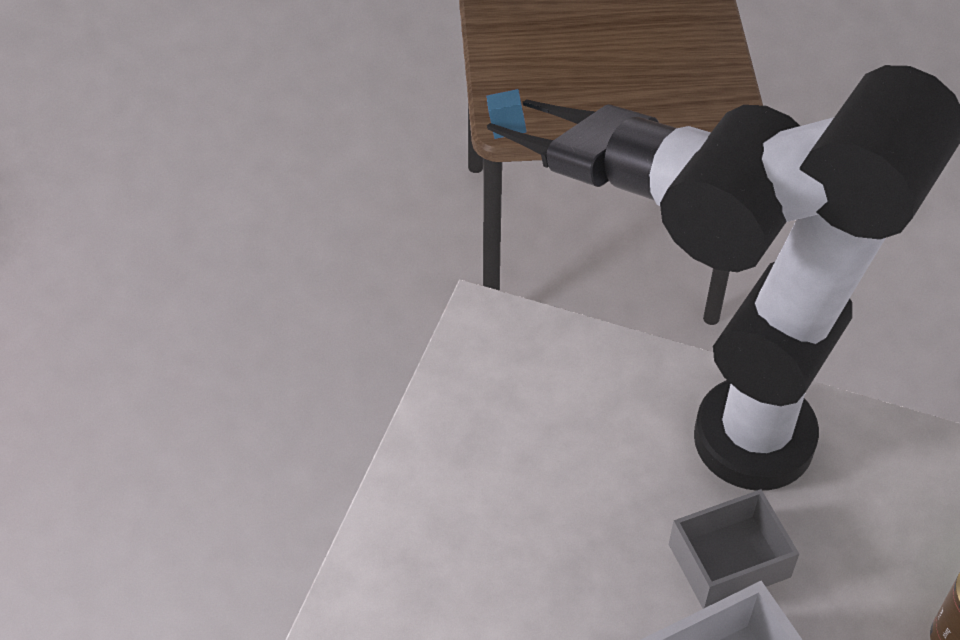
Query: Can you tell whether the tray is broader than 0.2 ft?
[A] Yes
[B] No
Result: A
